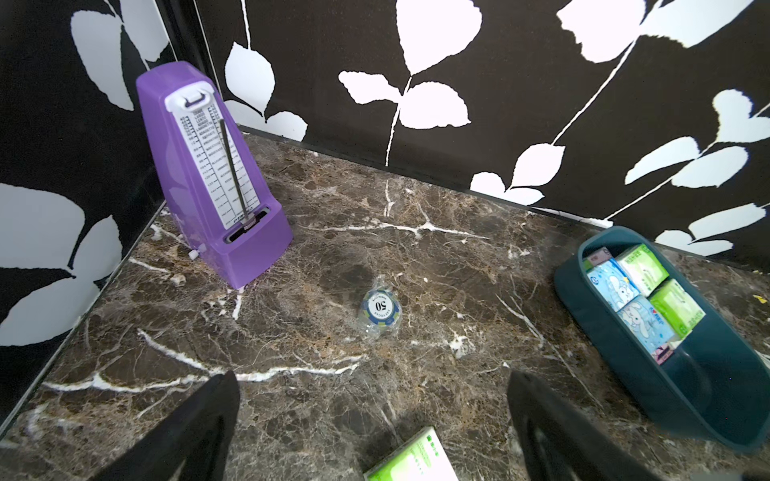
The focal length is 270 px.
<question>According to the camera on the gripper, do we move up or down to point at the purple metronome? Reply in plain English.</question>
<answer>Go up to aim at the purple metronome.</answer>
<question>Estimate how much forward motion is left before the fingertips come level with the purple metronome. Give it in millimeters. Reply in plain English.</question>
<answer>158 millimeters.</answer>
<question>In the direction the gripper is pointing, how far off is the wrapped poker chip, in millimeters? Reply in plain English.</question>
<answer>158 millimeters along the approach axis.</answer>
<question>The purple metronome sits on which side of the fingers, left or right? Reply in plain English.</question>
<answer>I'd say left.</answer>
